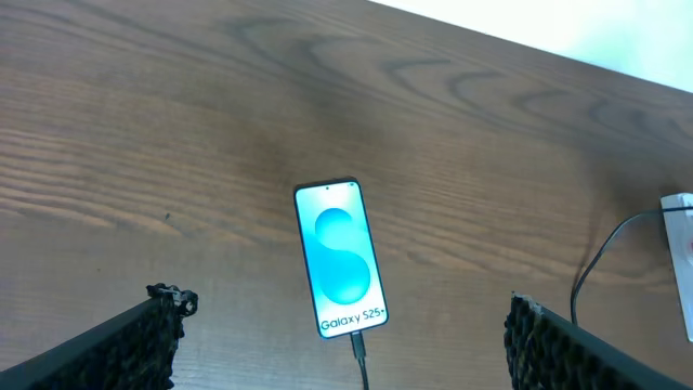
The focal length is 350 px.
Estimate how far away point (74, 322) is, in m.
0.310
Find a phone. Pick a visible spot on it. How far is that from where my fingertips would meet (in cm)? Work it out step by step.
Where the fingertips would meet: pixel (345, 320), depth ≈ 9.5 cm
Phone: pixel (350, 307), depth ≈ 36.4 cm
Ahead = object depth - fingertip depth = 36.4 - 9.5 = 26.9 cm
Right of the fingertips ≈ 0.2 cm
Down from the fingertips ≈ 8.2 cm
Straight-line distance = √(ahead² + right² + down²) = √(26.9² + 0.2² + 8.2²) = 28.1 cm
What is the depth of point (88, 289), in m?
0.318
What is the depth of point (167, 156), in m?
0.367
